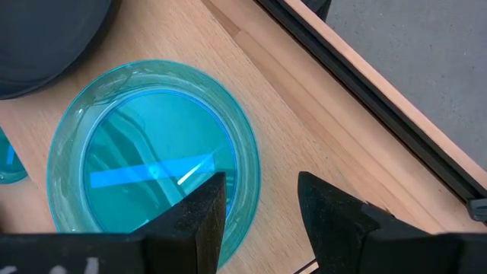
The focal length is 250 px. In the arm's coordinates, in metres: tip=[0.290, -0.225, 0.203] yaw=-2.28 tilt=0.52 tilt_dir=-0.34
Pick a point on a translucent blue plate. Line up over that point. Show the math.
Translucent blue plate: at (154, 130)
Where the gripper would land: (275, 177)
Gap right in the picture ≈ -0.087 m
Gap up in the picture ≈ 0.034 m
Picture right, in the arm's axes = (cos(yaw), sin(yaw)) = (cos(-2.28), sin(-2.28)) = (-0.651, -0.759)
Picture up, in the arm's axes = (-sin(yaw), cos(yaw)) = (0.759, -0.651)
Move = gap right × picture right + gap up × picture up = -0.087 × (-0.651, -0.759) + 0.034 × (0.759, -0.651) = (0.082, 0.044) m
Target = tip + move = (0.290, -0.225) + (0.082, 0.044) = (0.372, -0.181) m
Length of the move = √(0.082² + 0.044²) = 0.093 m
Already lined up (within 0.02 m)? 0.093 ≥ 0.02, so no
